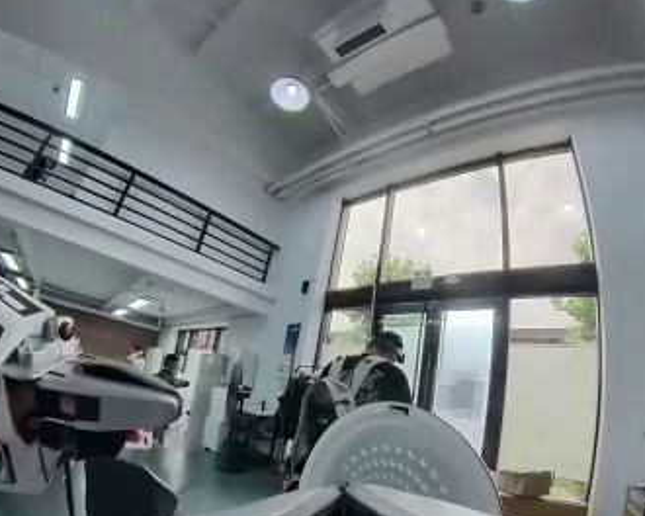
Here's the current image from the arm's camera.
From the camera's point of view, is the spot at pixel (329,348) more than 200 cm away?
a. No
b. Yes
b.
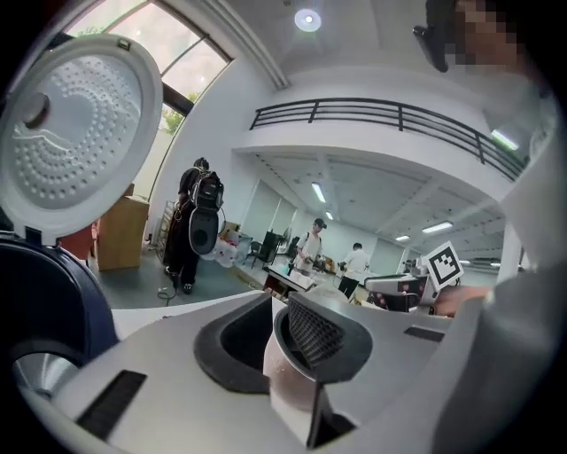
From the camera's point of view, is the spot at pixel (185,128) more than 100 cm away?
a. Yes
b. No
a.
